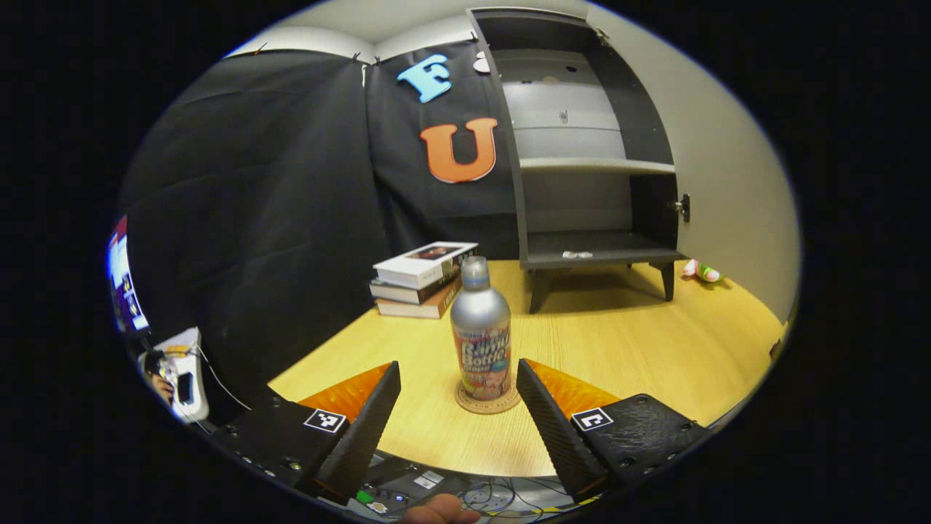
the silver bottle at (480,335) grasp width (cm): 6
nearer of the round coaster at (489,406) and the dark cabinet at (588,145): round coaster
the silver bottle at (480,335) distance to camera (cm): 21
